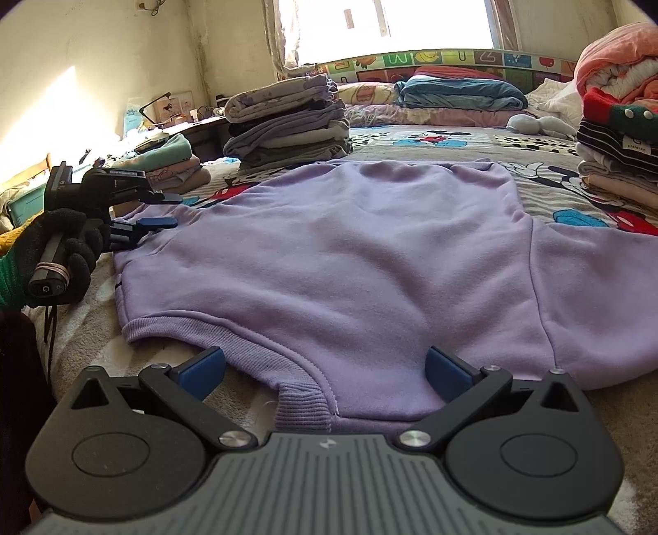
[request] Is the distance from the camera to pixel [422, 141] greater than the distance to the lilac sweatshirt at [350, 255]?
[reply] Yes
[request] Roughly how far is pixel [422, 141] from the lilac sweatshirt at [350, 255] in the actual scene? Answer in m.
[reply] 0.612 m
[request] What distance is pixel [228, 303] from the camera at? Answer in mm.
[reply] 186 mm
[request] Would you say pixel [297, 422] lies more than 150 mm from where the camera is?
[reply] No
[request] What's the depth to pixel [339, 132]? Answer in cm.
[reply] 58.5 cm
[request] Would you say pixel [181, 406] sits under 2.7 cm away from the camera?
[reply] No
